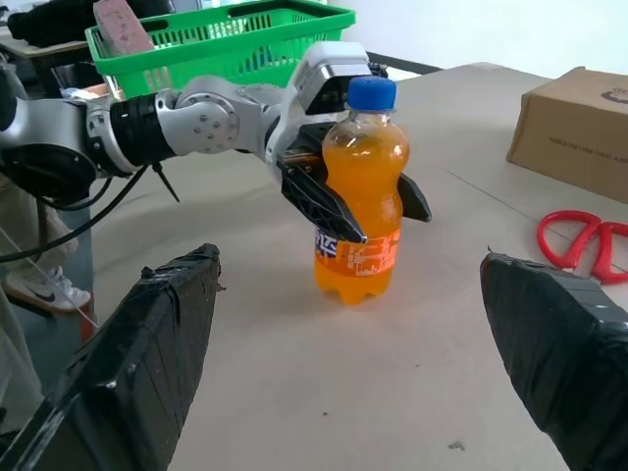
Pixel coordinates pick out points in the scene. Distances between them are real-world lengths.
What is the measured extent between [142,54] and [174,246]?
324mm

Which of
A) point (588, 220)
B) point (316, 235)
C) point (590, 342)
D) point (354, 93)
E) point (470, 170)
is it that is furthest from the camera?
point (470, 170)

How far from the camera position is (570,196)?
0.394 m

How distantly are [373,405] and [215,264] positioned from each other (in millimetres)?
172

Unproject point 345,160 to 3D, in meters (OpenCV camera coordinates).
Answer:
(0.021, -0.044, 0.222)

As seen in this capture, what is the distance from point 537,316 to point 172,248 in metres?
0.328

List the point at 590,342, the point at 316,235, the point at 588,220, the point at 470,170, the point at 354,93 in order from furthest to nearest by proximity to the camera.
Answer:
1. the point at 470,170
2. the point at 588,220
3. the point at 316,235
4. the point at 354,93
5. the point at 590,342

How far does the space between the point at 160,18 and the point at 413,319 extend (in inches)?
28.34

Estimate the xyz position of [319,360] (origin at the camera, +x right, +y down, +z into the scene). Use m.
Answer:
(0.007, 0.082, 0.255)

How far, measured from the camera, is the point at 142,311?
0.216ft

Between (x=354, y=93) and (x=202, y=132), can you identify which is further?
(x=202, y=132)

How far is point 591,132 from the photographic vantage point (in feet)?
1.247

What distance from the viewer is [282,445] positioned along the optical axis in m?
0.213

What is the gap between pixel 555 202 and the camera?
38.6 centimetres

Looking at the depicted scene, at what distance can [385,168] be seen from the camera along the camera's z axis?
0.218 metres

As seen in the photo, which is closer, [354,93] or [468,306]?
[354,93]

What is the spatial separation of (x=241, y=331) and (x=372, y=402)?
4.04 inches

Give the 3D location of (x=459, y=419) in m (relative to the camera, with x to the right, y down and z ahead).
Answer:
(0.085, 0.104, 0.217)

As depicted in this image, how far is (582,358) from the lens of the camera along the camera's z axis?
63mm

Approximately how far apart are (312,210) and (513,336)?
0.171 meters

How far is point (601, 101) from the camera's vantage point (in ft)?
1.243

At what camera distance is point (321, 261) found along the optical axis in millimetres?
272

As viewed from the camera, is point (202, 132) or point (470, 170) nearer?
point (202, 132)
